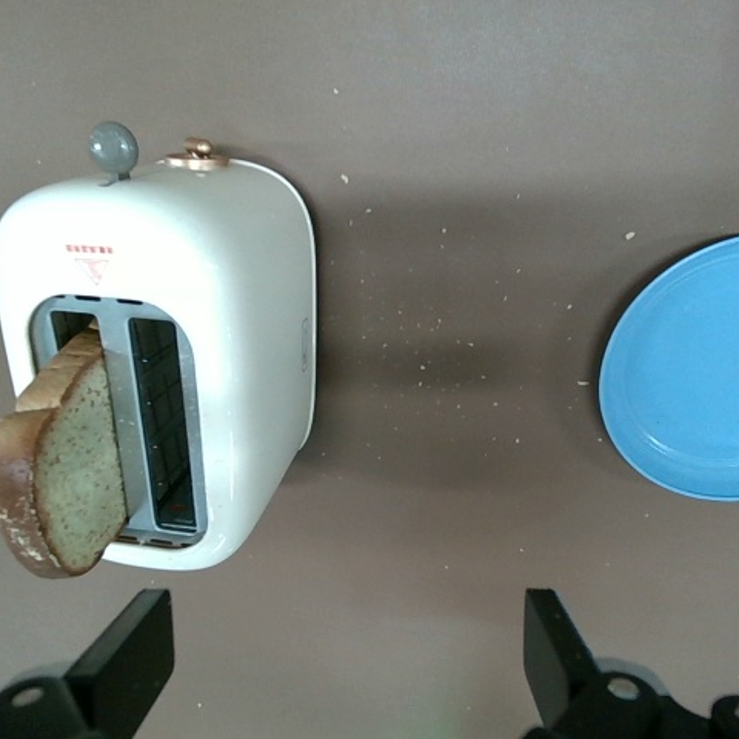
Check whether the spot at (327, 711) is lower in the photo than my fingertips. Yes.
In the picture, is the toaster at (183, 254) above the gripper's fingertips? Yes.
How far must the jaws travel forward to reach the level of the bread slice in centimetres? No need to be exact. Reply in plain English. The bread slice: 10 centimetres.
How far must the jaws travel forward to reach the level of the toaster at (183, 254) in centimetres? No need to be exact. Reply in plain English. The toaster: 12 centimetres.
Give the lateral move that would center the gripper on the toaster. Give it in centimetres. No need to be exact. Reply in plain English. It comes to 8 centimetres to the left.
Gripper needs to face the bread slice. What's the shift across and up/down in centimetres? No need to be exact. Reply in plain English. 14 centimetres to the left and 1 centimetre up in the gripper's own frame.
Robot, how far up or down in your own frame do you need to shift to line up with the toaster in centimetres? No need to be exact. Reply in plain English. About 11 centimetres up.
